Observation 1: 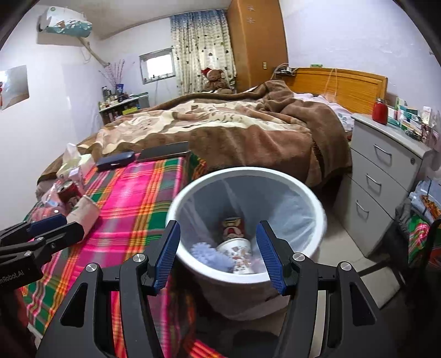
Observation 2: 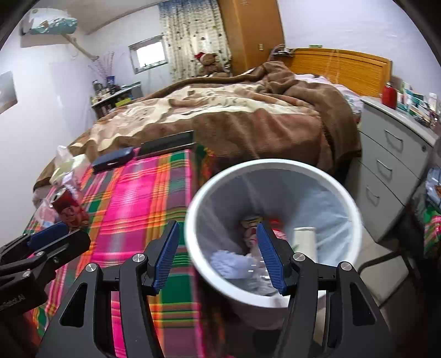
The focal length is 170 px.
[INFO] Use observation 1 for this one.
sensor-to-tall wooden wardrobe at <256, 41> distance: 139.7 centimetres
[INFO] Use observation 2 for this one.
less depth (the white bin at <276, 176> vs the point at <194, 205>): the point at <194, 205>
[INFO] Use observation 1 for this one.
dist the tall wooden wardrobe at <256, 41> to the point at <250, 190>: 198.2 centimetres
